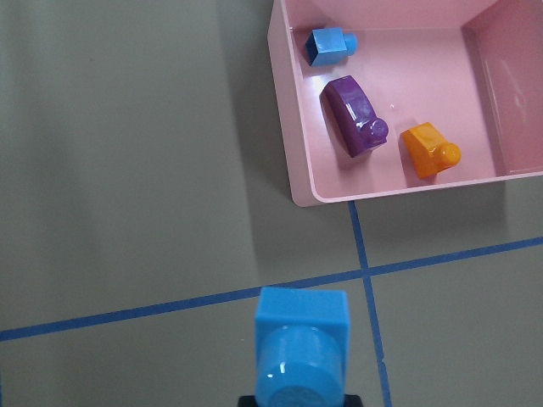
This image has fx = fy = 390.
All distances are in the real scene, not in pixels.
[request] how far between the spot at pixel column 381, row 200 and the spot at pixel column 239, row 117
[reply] 20.1 centimetres
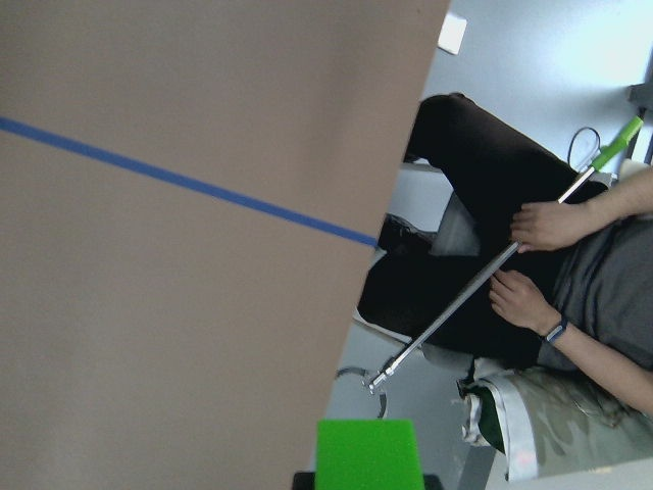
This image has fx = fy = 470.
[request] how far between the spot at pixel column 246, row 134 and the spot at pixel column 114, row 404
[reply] 27.5 centimetres
